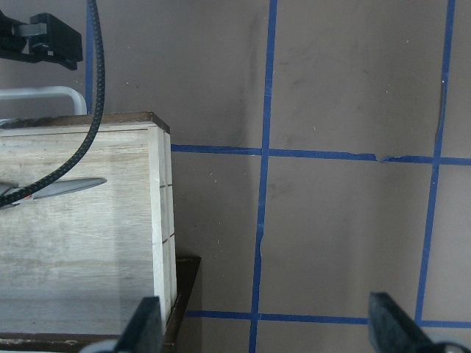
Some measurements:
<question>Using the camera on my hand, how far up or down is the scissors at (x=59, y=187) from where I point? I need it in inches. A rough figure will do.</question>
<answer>Up 1 inch</answer>
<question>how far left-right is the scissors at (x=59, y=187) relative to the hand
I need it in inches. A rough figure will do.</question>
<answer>Left 8 inches</answer>
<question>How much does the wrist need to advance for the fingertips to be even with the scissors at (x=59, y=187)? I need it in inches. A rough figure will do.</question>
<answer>8 inches</answer>
